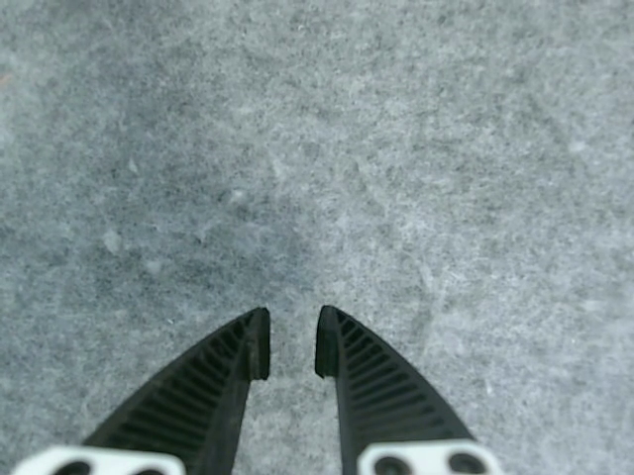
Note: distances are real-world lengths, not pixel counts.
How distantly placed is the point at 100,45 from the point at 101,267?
7.7 cm

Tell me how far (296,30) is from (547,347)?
13.2 cm

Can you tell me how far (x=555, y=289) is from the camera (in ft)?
0.472

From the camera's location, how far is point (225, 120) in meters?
0.152

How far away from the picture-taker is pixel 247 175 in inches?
5.92

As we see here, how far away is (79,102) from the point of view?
154mm

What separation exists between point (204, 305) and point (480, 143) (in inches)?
4.14

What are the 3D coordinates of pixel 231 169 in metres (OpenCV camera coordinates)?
(-0.027, -0.021, 0.151)

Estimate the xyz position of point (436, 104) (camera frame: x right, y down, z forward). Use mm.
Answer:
(41, -42, 149)

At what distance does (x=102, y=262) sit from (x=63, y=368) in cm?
3.7

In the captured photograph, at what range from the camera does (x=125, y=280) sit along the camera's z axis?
15.0 cm

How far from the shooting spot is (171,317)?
149 mm

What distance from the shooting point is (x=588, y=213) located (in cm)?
14.5

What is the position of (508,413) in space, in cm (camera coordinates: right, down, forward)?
(6.3, 5.7, 14.3)

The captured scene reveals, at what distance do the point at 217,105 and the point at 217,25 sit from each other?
1.09 inches

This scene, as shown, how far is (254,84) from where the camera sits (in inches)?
5.98

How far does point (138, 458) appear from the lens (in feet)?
0.236
